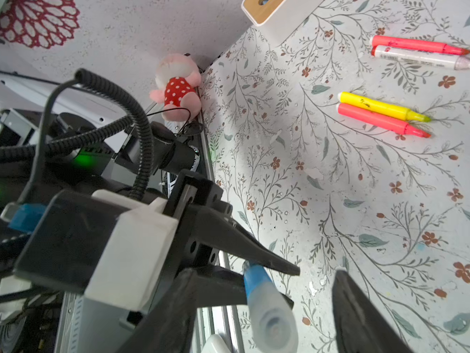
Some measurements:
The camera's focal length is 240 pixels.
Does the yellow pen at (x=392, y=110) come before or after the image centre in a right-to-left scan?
before
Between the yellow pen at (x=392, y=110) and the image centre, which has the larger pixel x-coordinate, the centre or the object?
the object
